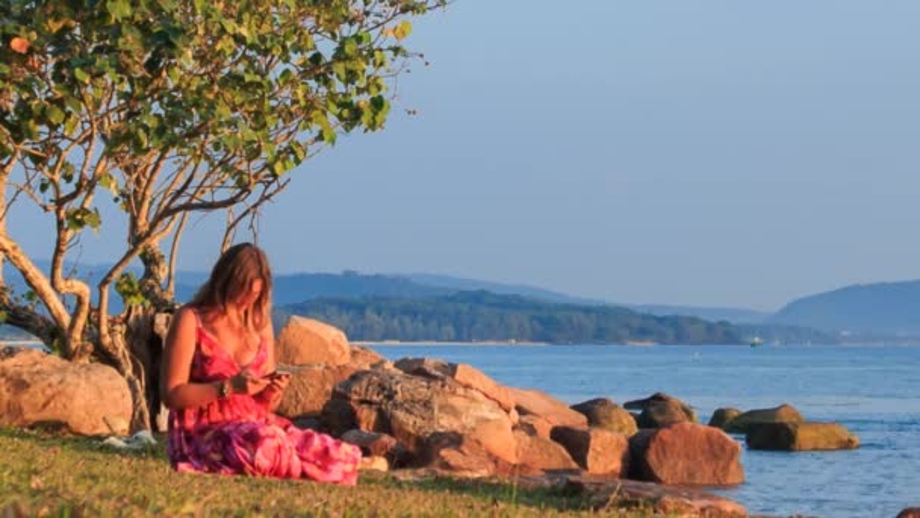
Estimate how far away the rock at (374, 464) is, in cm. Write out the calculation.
Opposite edges: (360, 462), (389, 464)
Real size ≈ 30.4 cm
Apparent size = √((389 − 360)² + (464 − 462)²) = 29 px
Focal length ≈ 1560 px
Depth = focal length × real size / apparent size = 1560 × 30.4 / 29 = 1635.3 cm
